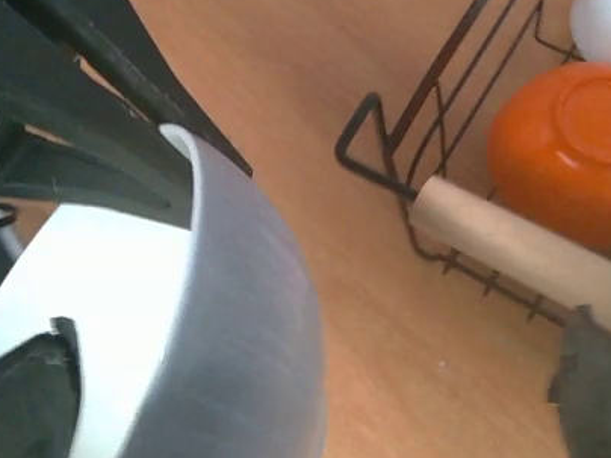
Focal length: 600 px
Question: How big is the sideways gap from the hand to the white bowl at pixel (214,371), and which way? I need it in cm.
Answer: 1.6 cm to the left

